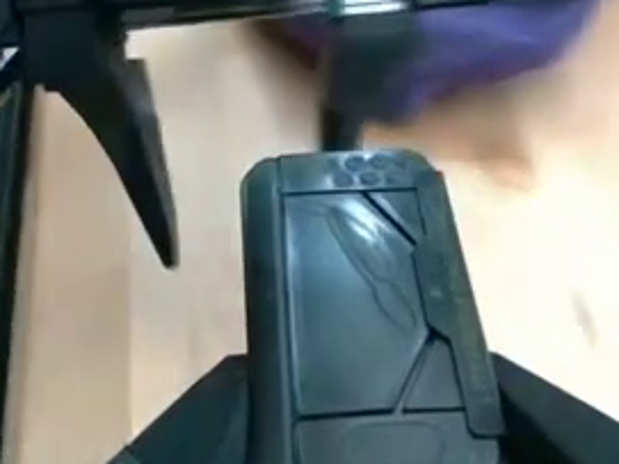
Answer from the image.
Please tell me whether point [220, 62] or point [592, 421] is farther from the camera. Tell me briefly. Point [220, 62] is further.
Please tell me whether point [300, 46] or point [282, 330] is farther from the camera. Tell me briefly. Point [300, 46] is further.
Please tell me whether point [599, 323] or point [359, 330] is farther from the camera. Tell me briefly. Point [599, 323] is further.
Quick one: depth of point [551, 280]? Round it. Tell me briefly. 13 inches.
